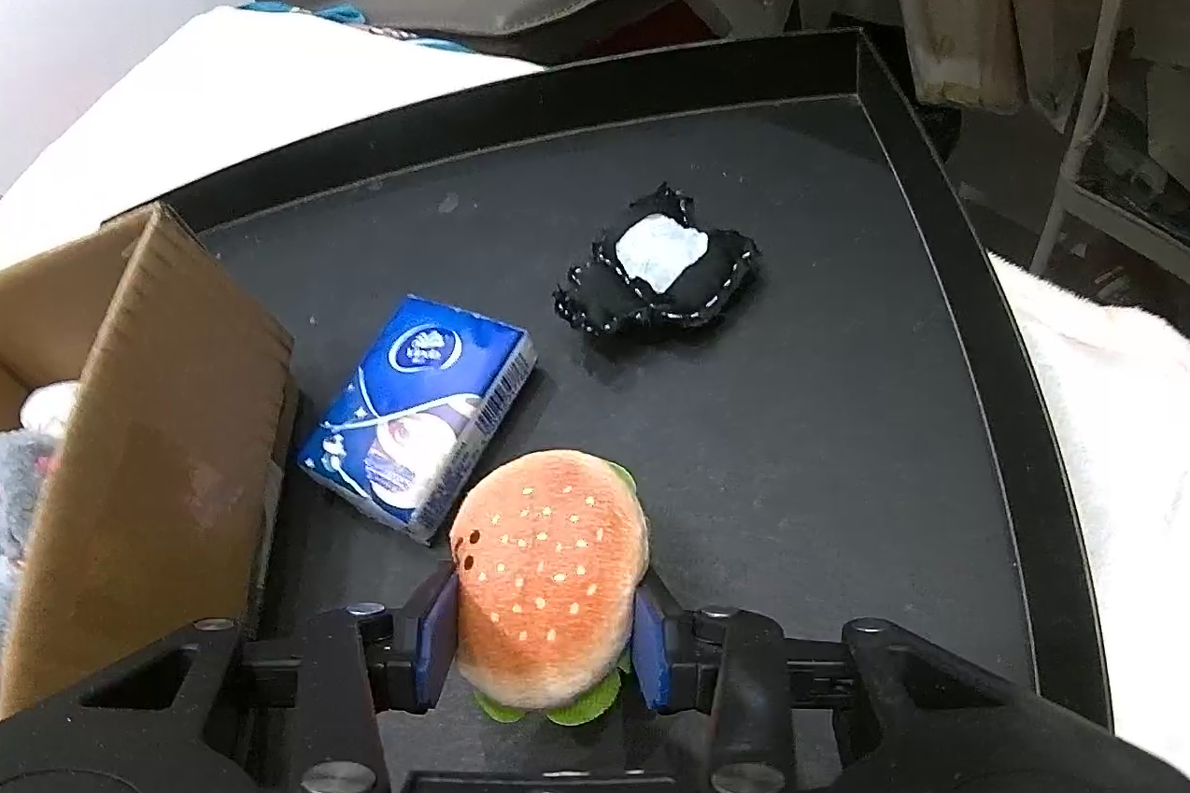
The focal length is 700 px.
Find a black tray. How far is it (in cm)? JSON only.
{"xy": [984, 318], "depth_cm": 16.8}
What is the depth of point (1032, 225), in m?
0.63
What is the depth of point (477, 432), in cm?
20.2
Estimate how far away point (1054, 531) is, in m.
0.13
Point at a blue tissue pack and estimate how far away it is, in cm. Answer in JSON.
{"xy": [420, 416], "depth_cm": 20.0}
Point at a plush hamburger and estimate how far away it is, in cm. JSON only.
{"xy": [549, 586], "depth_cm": 12.0}
